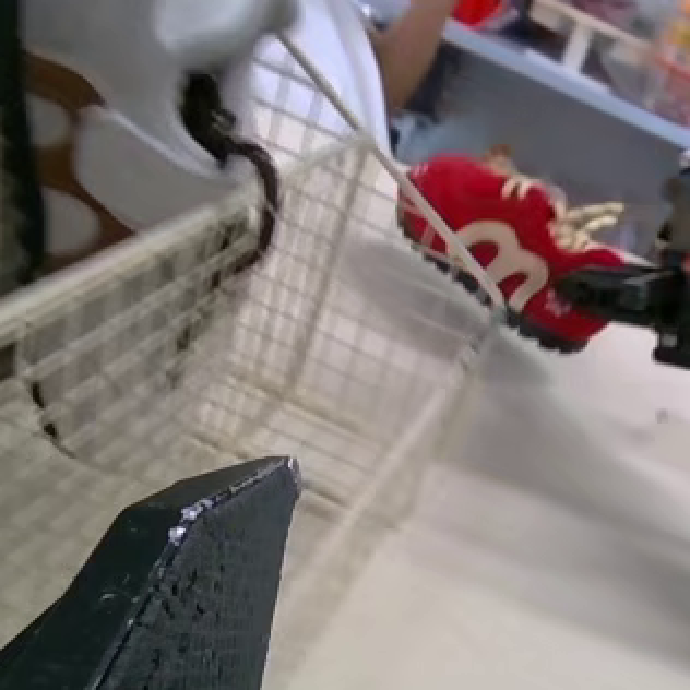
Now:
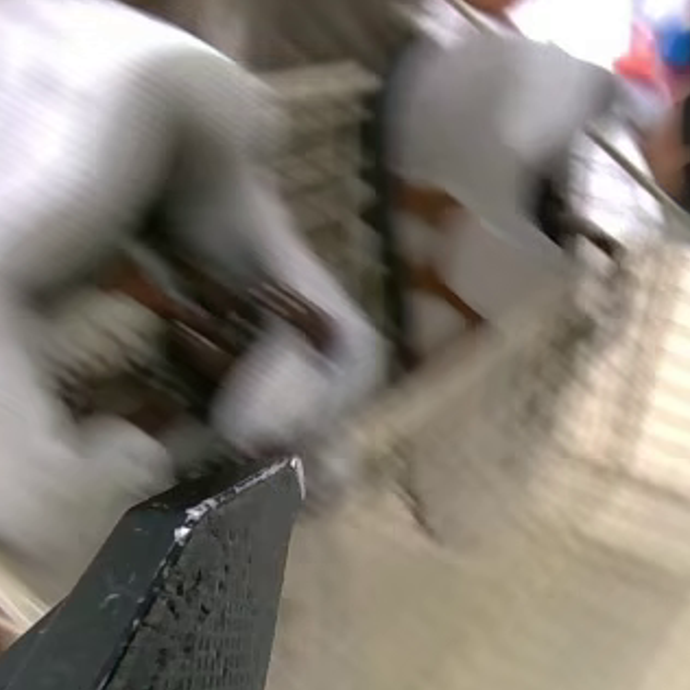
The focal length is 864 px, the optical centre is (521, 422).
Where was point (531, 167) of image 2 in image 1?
[182, 66]
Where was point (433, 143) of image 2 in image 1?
[67, 14]
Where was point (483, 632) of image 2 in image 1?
hidden
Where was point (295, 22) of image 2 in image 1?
out of view
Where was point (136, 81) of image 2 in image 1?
out of view
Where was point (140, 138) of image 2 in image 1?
out of view
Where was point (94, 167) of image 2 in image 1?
out of view
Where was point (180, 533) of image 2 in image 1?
on the gripper
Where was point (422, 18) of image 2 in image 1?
out of view
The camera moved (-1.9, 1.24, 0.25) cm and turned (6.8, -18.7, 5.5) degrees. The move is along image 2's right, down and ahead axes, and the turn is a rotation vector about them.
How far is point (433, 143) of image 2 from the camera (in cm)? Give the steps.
Same point in image 1: (67, 14)
Lens distortion: too large to triangulate
Depth by eye ≈ 22.8 cm
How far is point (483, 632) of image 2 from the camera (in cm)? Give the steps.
Same point in image 1: hidden, so can't triangulate
Depth by eye ≈ 32.2 cm
